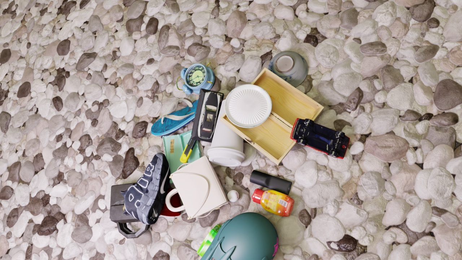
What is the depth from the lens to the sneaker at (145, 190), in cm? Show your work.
Edges: (164, 154), (132, 216)
Actual size parallel to the image plane ~ 24.3 cm
Size in pixels = sqrt((164 - 132)**2 + (216 - 154)**2) = 70 px
Focal length ~ 330 px
Distance = focal length * actual size / size in pixels = 330 * 24.3 / 70 = 114.6 cm
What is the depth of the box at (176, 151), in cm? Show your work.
Edges: (163, 136), (174, 171)
Actual size parallel to the image plane ~ 14.0 cm
Size in pixels = sqrt((174 - 163)**2 + (171 - 136)**2) = 37 px
Distance = focal length * actual size / size in pixels = 330 * 14.0 / 37 = 124.9 cm
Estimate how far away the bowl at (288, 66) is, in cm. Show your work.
Edges: (274, 56), (306, 77)
Actual size parallel to the image plane ~ 13.7 cm
Size in pixels = sqrt((306 - 274)**2 + (77 - 56)**2) = 38 px
Distance = focal length * actual size / size in pixels = 330 * 13.7 / 38 = 119.0 cm
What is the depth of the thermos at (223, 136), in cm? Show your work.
Edges: (225, 100), (208, 158)
Actual size parallel to the image plane ~ 21.2 cm
Size in pixels = sqrt((225 - 208)**2 + (158 - 100)**2) = 60 px
Distance = focal length * actual size / size in pixels = 330 * 21.2 / 60 = 116.6 cm
